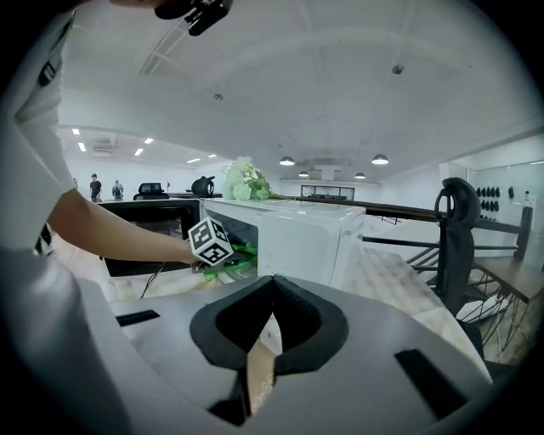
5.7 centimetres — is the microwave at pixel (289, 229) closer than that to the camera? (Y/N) N
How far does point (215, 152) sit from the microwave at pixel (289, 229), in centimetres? Around 396.4 centimetres, point to point.
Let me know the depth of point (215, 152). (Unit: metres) Estimated at 3.266 metres.
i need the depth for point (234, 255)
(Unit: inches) Depth: 13.4 inches.
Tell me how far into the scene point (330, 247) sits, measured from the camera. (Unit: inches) Close to 3.9 inches.
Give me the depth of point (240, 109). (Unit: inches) Depth: 112.4 inches.
